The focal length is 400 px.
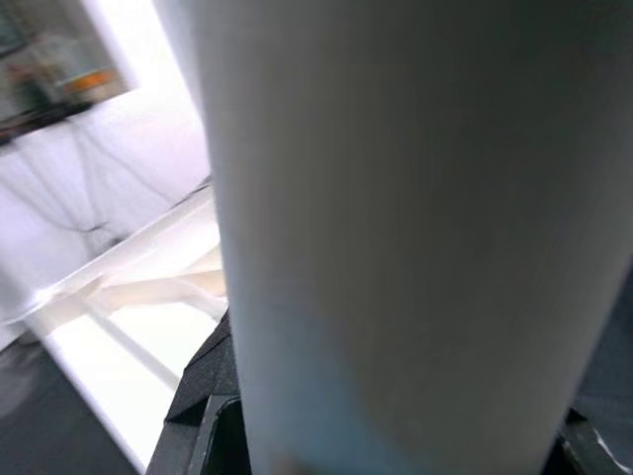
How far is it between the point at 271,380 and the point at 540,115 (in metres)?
0.05

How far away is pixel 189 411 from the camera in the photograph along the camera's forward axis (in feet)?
0.21

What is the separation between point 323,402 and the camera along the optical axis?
0.06m

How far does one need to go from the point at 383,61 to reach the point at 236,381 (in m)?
0.06

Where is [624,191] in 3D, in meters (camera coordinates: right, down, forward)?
(0.037, -0.005, 0.048)

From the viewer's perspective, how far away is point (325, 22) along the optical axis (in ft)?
0.14

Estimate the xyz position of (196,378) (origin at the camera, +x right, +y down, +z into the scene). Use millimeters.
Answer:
(-21, 25, 70)

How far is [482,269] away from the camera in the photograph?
0.05 m

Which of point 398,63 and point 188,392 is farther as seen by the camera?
point 188,392

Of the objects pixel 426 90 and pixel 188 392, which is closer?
pixel 426 90

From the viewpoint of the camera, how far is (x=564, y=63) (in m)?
0.04

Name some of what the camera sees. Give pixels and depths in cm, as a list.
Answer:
- leg (395, 237): 4.9 cm

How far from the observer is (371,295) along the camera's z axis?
0.05 meters

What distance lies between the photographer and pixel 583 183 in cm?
4.6

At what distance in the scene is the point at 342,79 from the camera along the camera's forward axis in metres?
0.04

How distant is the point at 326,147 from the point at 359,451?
48mm

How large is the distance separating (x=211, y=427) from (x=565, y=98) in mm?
66
